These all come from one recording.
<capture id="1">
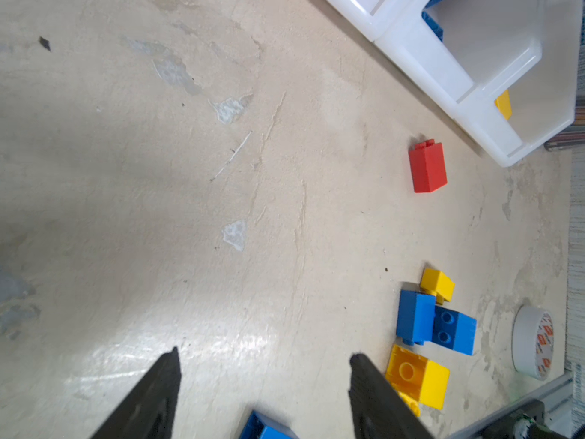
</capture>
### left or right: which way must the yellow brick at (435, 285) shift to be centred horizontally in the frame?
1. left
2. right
1.

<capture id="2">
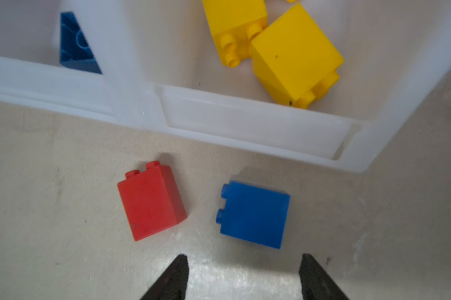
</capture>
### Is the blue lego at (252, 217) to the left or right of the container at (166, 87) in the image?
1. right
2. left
1.

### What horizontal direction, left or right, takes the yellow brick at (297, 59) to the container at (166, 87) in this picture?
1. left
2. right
1.

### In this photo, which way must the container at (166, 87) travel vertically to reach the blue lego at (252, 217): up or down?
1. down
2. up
1.

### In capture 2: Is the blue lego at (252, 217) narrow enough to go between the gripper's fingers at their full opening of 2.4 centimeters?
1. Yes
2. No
2.

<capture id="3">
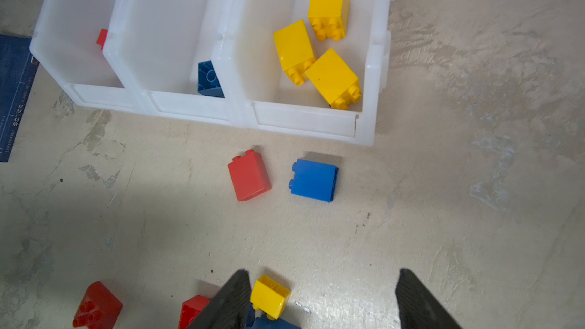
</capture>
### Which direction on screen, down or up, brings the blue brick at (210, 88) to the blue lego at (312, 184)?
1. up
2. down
2.

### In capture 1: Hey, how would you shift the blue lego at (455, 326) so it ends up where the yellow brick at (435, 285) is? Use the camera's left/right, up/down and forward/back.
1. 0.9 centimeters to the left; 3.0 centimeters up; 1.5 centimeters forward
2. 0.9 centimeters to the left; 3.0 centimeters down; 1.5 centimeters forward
1.

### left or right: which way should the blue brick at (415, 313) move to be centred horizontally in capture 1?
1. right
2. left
2.

